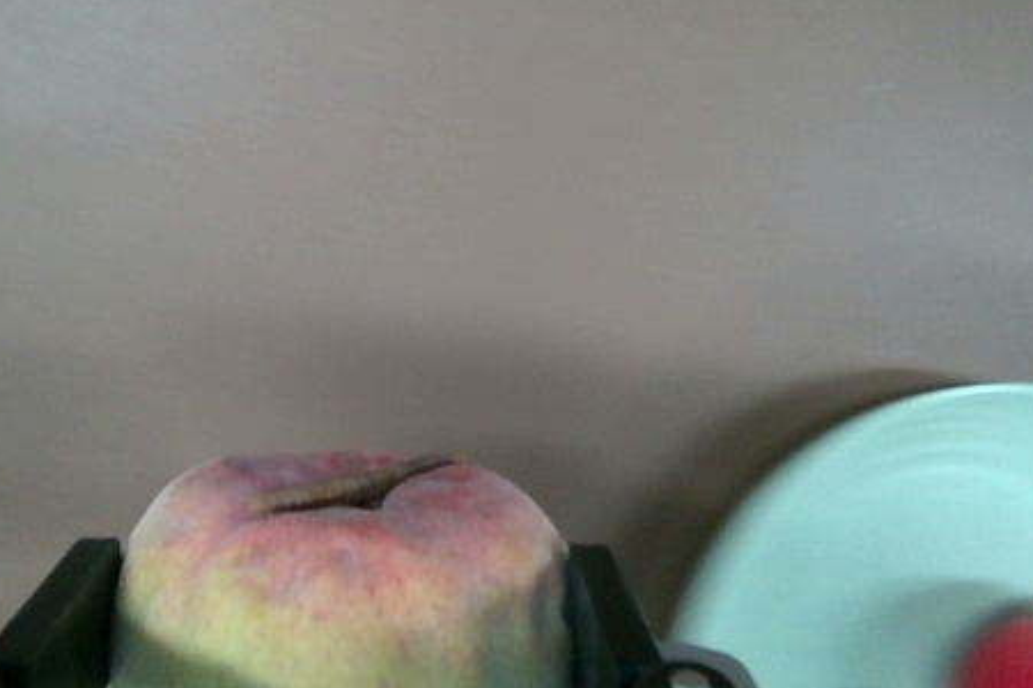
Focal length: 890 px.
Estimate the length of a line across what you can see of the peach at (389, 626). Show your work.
True size: about 7.0 cm
Opposite edges: (118, 626), (565, 626)
Size in pixels = 565 - 118 = 447 px
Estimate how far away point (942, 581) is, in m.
0.330
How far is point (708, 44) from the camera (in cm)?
31.9
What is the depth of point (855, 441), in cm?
31.2
